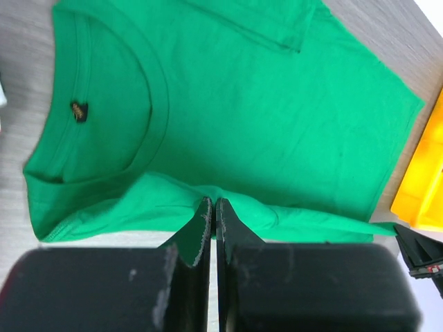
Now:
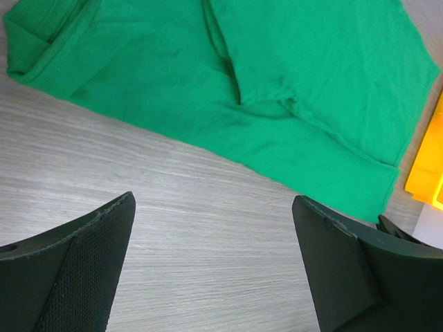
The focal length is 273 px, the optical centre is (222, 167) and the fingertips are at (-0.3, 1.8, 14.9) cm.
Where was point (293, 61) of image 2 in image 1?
[263, 135]
